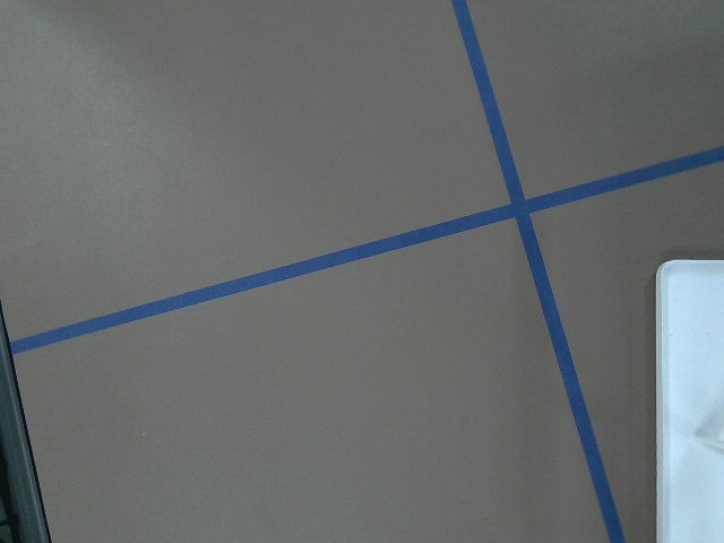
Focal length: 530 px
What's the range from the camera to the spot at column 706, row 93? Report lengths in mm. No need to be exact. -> It's 367 millimeters away.
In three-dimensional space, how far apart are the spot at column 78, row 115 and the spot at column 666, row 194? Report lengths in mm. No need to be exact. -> About 443 millimeters.
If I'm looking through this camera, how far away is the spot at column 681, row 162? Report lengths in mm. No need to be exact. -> Close to 366 millimeters.
